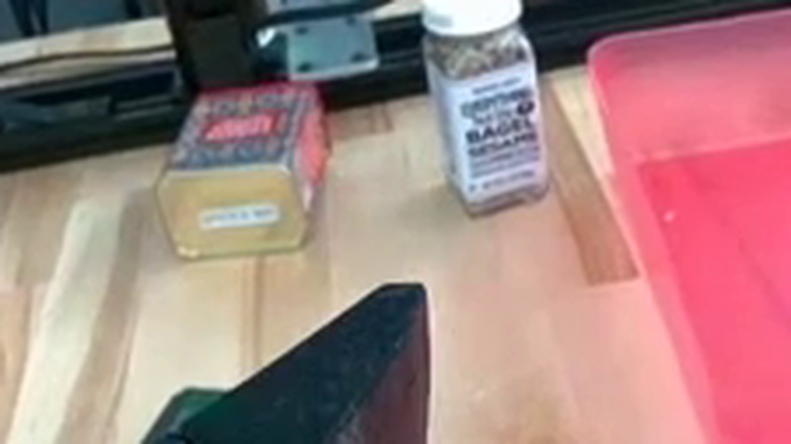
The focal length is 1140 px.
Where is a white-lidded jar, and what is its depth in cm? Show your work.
Pixel: (477, 89)
Edge pixels: (431, 90), (538, 69)
Span in the image = √((538 - 431)² + (90 - 69)²) = 109 px
Actual span ≈ 5.0 cm
Distance from the camera = focal length · actual span / span in the image = 1140 · 5.0 / 109 = 52.3 cm
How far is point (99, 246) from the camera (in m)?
0.567
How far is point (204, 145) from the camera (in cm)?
54.2
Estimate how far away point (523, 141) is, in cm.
54.9
